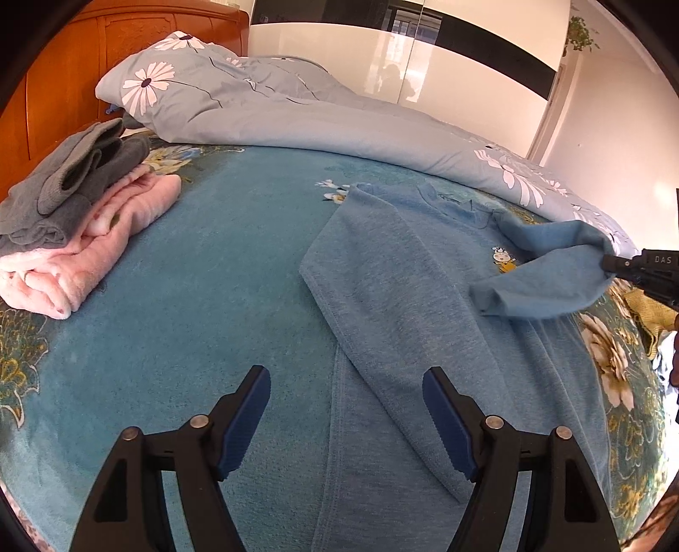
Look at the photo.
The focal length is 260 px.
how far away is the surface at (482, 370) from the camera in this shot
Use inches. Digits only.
6.3
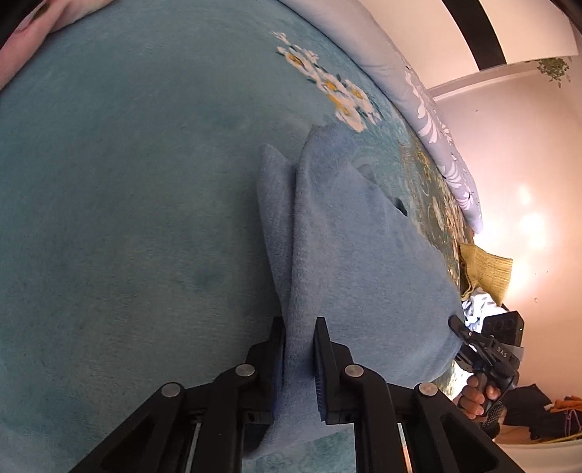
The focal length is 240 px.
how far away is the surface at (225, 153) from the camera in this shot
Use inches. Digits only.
5.9
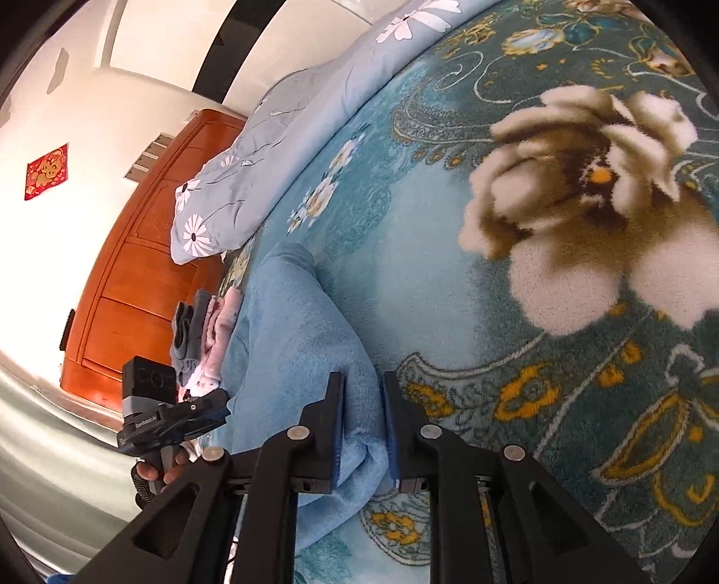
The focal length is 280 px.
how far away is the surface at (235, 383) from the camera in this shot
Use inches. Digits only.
10.4
